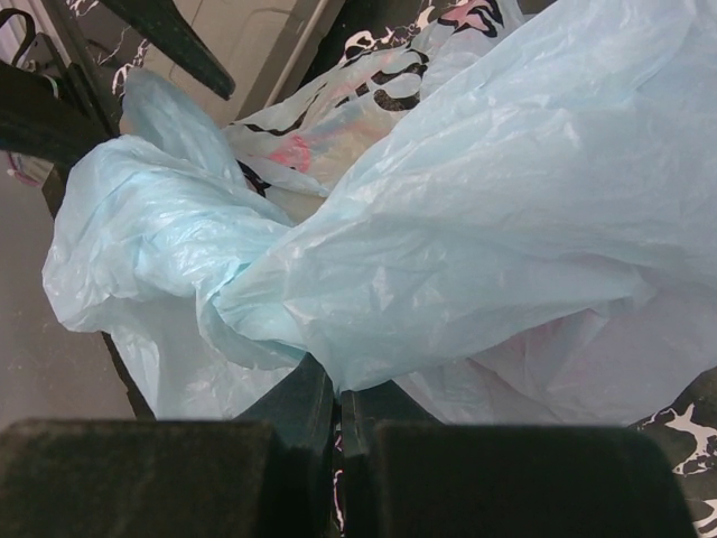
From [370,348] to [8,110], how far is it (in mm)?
111

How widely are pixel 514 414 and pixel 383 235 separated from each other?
94mm

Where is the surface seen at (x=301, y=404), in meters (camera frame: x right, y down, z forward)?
(-0.010, 0.024, 0.086)

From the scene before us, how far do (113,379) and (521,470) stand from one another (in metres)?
0.495

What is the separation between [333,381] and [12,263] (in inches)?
24.88

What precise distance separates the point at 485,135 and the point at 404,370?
0.048m

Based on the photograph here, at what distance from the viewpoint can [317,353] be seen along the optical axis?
0.096 metres

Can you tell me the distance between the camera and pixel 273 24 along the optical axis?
294 millimetres

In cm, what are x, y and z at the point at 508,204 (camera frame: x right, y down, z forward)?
(2.7, -1.2, 8.8)

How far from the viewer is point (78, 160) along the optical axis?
0.138m

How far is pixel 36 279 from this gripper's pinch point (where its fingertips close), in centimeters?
53.3

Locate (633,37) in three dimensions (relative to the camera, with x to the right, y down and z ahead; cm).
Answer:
(5.4, -4.5, 9.6)

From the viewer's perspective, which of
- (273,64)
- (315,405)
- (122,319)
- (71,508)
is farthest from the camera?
(273,64)

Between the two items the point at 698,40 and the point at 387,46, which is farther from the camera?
the point at 387,46

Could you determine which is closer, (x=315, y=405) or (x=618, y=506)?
(x=618, y=506)

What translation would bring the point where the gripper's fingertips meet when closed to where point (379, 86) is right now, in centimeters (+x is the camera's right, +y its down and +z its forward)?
(1.4, -9.4, 4.9)

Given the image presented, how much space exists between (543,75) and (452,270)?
41mm

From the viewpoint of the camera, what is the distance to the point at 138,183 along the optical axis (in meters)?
0.117

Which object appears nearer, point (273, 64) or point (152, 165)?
point (152, 165)

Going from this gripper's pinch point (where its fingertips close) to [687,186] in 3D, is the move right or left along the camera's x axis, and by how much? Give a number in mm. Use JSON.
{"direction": "right", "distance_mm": 71}

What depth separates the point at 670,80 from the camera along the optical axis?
96mm

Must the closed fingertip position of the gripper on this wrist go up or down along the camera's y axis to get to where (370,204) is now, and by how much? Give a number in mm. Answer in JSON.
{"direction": "up", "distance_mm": 32}

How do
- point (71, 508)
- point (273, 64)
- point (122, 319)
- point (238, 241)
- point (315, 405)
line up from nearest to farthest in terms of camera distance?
1. point (71, 508)
2. point (315, 405)
3. point (238, 241)
4. point (122, 319)
5. point (273, 64)

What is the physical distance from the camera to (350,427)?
7.7cm

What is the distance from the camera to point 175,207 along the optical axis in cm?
11.3

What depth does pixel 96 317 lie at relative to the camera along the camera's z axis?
13.6 centimetres

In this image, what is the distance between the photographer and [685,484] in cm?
21.8
